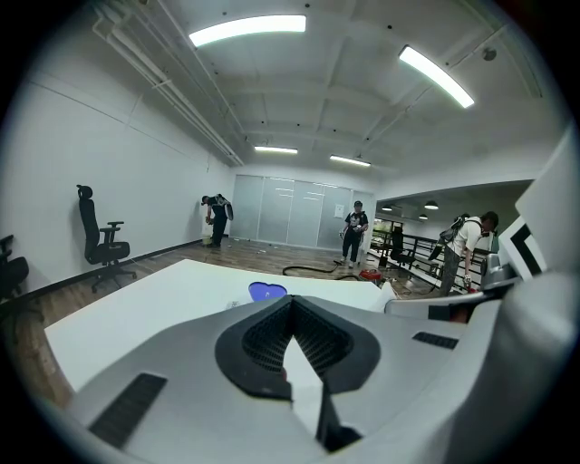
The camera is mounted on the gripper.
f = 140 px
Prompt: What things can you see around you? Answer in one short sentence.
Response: I can see a white table with a blue-purple object on it, black office chairs, three people, glass panels and ceiling lights.

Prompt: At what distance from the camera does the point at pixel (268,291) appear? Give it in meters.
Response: 0.35 m.

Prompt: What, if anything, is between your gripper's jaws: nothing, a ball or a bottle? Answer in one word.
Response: Nothing.

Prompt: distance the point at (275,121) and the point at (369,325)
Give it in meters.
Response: I get 4.57 m.

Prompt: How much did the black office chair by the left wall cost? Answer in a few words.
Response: Can't tell from a photo.

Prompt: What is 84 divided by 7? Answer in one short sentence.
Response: 84 divided by 7 is 12.

